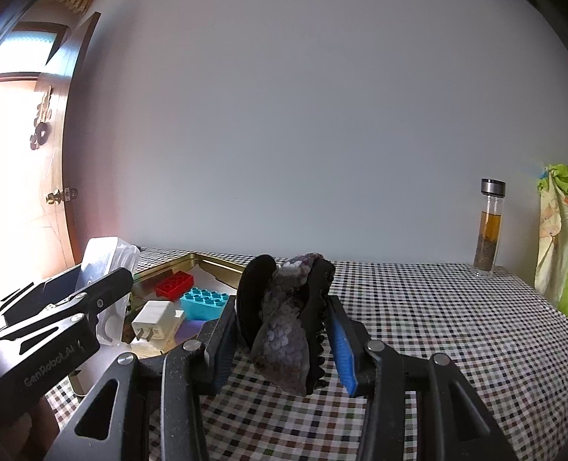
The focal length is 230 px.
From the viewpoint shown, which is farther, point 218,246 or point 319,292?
point 218,246

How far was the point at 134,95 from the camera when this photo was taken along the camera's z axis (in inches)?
21.43

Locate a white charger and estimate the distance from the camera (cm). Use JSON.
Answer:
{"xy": [152, 317], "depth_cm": 19.4}

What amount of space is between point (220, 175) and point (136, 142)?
1.148 ft

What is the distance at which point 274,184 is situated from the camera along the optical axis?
0.507 m

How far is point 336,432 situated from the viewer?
0.124 metres

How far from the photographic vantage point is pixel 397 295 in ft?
1.096

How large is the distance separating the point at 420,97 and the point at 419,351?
0.494 m

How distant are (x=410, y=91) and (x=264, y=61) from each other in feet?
1.126

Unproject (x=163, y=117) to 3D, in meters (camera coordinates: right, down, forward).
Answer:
(-0.344, -0.328, 0.537)

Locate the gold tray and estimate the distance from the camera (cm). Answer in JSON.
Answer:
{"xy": [219, 263], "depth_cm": 36.9}

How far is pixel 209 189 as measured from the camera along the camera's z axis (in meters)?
0.549

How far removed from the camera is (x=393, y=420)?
38 mm

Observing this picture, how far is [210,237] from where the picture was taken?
1.894 feet

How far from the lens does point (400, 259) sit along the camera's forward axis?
471 millimetres

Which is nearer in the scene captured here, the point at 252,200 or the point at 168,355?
the point at 168,355

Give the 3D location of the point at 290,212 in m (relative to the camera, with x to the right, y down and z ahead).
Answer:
(0.015, -0.040, 0.512)

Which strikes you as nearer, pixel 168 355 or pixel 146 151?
pixel 168 355

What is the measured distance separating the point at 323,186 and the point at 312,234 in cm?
11.2
